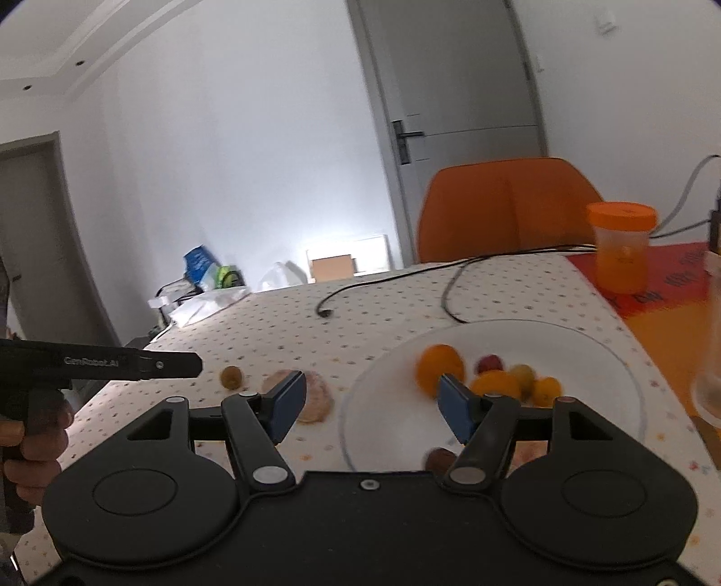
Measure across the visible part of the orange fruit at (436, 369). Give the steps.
Actual size ≈ 4.0 cm
Edges: (416, 381), (460, 356)
Apparent size = √((460 − 416)² + (381 − 356)²) = 51 px
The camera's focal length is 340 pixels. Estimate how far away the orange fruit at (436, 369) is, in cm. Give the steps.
Depth = focal length × actual size ÷ apparent size = 340 × 4.0 ÷ 51 = 26.7 cm
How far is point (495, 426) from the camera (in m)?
0.075
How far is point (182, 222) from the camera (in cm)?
189.9
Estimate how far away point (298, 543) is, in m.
0.040
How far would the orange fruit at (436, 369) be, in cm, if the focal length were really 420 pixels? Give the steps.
Depth = focal length × actual size ÷ apparent size = 420 × 4.0 ÷ 51 = 32.9 cm
